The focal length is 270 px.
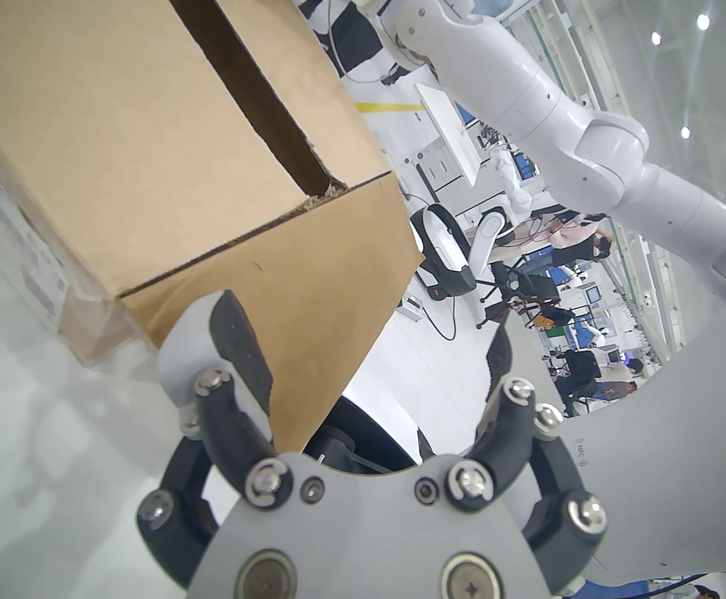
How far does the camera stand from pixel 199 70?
13.7cm

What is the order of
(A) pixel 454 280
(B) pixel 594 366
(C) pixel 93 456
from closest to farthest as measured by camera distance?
(C) pixel 93 456
(A) pixel 454 280
(B) pixel 594 366

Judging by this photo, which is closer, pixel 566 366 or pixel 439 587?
pixel 439 587

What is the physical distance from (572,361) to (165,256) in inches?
218.92

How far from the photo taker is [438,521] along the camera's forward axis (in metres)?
0.052

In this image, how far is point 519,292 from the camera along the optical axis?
2.474m

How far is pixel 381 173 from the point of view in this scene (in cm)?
29.4

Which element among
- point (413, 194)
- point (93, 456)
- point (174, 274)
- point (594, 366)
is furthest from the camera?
point (594, 366)

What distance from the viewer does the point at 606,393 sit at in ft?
12.804

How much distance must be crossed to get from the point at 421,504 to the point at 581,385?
524.6cm

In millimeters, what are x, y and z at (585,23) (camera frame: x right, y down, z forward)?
(3569, -4609, 3906)

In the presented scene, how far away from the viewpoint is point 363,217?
0.792ft

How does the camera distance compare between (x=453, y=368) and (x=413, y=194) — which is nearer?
(x=453, y=368)

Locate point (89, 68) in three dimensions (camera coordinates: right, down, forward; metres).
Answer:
(-0.117, -0.096, 0.099)

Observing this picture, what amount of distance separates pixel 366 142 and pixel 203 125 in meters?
0.197

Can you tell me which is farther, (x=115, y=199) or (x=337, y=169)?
(x=337, y=169)

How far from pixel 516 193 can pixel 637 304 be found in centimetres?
517.9

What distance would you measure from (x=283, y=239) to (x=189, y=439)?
0.109 m

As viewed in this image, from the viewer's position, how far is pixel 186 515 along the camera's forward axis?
6.3 centimetres

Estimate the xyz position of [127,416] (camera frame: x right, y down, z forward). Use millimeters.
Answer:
(-187, 90, 197)

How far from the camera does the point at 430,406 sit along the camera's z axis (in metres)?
1.715

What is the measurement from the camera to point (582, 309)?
4.862 meters

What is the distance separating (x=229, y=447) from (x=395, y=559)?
0.147ft
